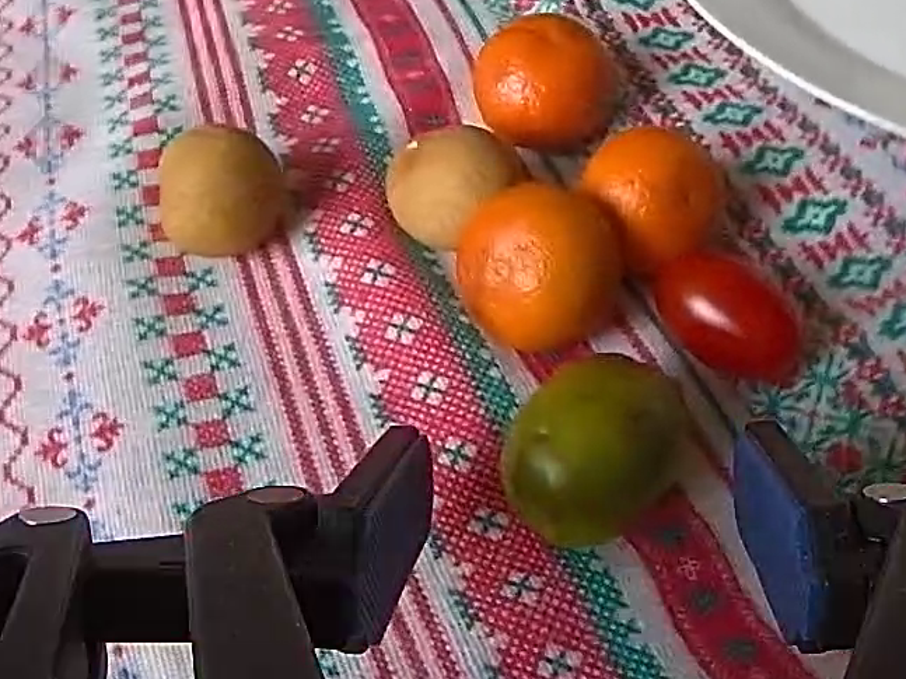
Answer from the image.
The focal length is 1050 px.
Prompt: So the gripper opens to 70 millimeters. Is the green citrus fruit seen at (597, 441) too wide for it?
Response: no

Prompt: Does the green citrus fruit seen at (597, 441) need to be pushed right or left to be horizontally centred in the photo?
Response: left

